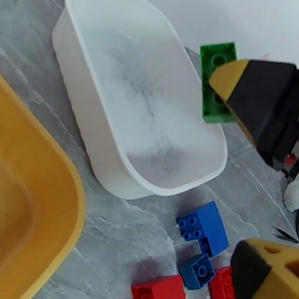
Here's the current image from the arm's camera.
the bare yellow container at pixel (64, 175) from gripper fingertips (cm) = 12.4
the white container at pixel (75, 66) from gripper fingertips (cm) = 22.4
